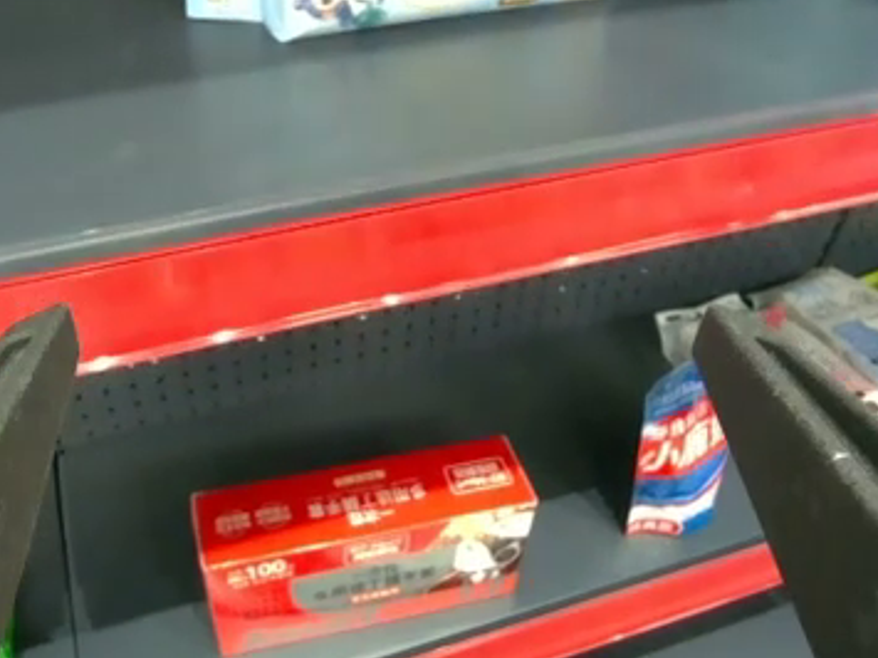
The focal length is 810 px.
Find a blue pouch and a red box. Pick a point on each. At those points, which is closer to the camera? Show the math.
Blue pouch: pixel (678, 446), depth ~ 62.7 cm
Red box: pixel (364, 542), depth ~ 55.8 cm
Compare the depths: 55.8 < 62.7
Answer: red box
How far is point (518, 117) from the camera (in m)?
0.356
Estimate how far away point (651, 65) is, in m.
0.397
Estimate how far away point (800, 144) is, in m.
0.357
